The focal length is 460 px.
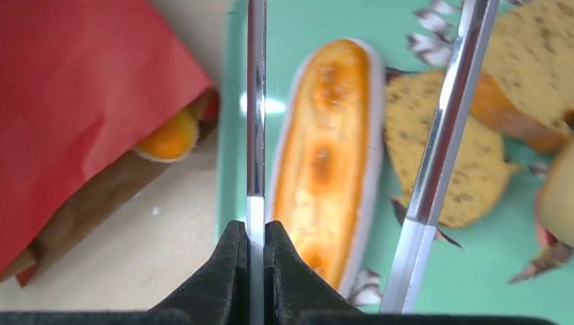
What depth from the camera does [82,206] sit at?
36.8 centimetres

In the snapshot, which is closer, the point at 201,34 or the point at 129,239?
the point at 129,239

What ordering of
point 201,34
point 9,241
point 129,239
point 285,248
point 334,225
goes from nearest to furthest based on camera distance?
point 285,248 < point 334,225 < point 9,241 < point 129,239 < point 201,34

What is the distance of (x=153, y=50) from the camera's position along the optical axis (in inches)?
12.72

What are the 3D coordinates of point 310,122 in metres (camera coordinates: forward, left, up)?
(0.321, -0.016, 0.028)

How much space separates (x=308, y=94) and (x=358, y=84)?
0.115 ft

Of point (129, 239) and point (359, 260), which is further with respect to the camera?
point (129, 239)

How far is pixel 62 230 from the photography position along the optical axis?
36.7 cm

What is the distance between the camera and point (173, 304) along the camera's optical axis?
0.266ft

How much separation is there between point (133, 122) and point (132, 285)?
140 mm

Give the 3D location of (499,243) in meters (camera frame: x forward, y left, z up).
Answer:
(0.327, -0.148, -0.057)

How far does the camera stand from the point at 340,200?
30.5 cm

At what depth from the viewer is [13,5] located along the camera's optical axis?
1.169ft

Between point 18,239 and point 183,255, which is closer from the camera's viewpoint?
point 18,239

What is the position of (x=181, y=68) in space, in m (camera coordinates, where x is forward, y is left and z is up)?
(0.318, 0.074, 0.065)

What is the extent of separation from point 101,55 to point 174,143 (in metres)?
0.082

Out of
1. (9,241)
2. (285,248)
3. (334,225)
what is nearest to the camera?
(285,248)

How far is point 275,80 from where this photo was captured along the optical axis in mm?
377

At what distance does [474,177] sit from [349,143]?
86 mm

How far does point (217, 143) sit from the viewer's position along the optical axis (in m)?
0.377

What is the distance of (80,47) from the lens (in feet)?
1.093

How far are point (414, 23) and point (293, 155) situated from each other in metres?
0.148

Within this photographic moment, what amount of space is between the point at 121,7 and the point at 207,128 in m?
0.111
